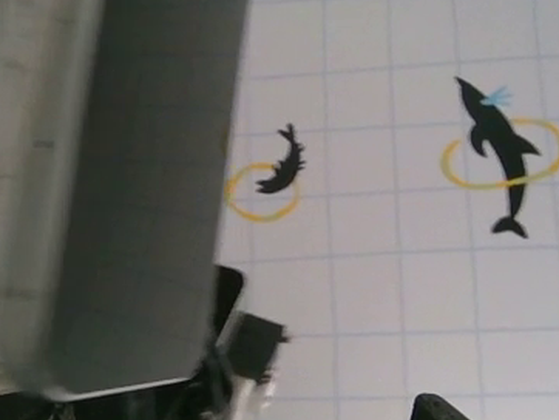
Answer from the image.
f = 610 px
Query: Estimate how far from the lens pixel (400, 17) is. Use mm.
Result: 713 millimetres
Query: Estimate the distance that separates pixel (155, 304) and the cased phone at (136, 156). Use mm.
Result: 31 millimetres
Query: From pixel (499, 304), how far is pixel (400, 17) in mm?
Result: 340 millimetres
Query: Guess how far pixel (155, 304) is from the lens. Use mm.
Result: 123 millimetres
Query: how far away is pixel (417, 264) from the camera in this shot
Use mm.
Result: 663 millimetres
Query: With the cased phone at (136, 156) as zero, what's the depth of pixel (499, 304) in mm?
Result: 534 millimetres
